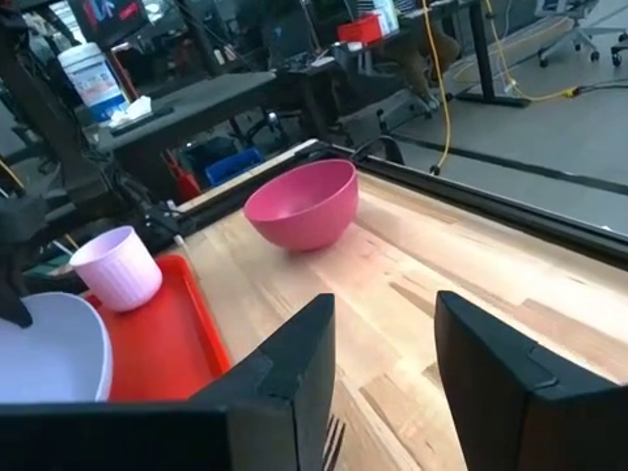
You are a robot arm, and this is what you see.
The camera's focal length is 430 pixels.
Width of the pink bowl please. Measure in cm. A rough figure will do.
That'd be about 13 cm.
Give the depth of the pink cup @ 113,262 relative to the camera. Measure in cm. A rough figure will do.
I'd say 53 cm.
